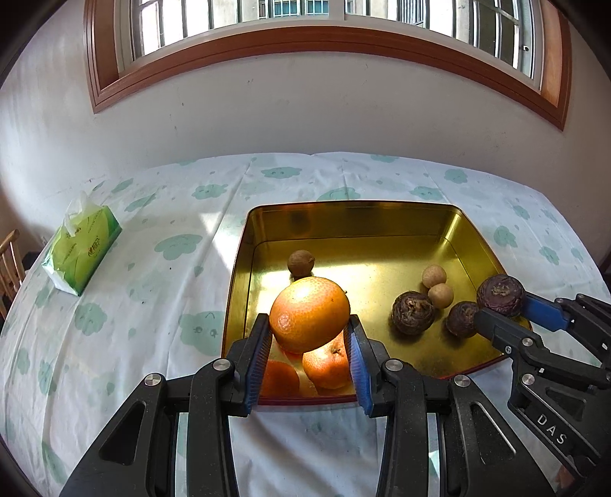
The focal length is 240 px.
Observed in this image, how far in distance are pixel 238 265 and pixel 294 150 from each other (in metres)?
0.471

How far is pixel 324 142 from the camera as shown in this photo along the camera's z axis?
0.537 metres

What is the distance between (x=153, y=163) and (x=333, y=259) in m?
0.682

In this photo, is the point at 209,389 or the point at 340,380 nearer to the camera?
the point at 209,389

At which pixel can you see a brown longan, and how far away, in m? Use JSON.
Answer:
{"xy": [301, 263], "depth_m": 0.215}

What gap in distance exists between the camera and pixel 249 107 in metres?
0.477

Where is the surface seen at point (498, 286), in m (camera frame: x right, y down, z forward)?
(0.130, 0.018, 0.120)

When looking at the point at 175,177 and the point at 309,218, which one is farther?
the point at 175,177

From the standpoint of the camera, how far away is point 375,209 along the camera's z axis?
238mm

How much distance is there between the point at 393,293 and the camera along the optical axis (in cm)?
21.5

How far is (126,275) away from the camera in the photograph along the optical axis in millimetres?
231

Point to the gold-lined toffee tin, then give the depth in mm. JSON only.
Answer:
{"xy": [355, 220], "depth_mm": 247}

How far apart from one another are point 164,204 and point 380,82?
1.715 feet

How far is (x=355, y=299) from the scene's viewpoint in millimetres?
211

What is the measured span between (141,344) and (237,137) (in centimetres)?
53.7

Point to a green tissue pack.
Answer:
[82, 249]

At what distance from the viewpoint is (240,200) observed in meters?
0.326

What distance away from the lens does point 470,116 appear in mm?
421

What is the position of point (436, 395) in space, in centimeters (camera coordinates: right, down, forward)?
(4.5, 4.7, 6.2)

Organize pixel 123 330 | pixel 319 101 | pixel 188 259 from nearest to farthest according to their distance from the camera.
pixel 123 330 < pixel 188 259 < pixel 319 101
